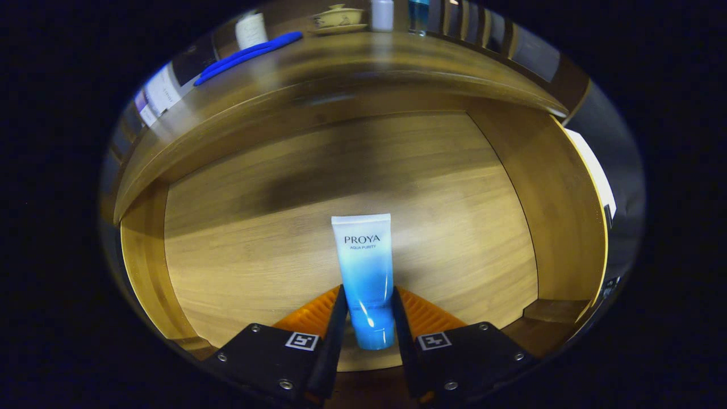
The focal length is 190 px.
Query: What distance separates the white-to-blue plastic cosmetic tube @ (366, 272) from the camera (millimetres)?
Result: approx. 120mm
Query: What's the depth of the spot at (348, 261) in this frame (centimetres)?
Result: approx. 12.0cm
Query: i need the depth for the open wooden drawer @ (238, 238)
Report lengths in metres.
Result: approx. 0.155m
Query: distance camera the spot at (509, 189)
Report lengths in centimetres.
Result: approx. 17.2cm
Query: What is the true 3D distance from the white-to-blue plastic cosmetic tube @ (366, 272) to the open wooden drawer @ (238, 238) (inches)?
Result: approx. 5.4in
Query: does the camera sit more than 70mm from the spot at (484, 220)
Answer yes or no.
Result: yes
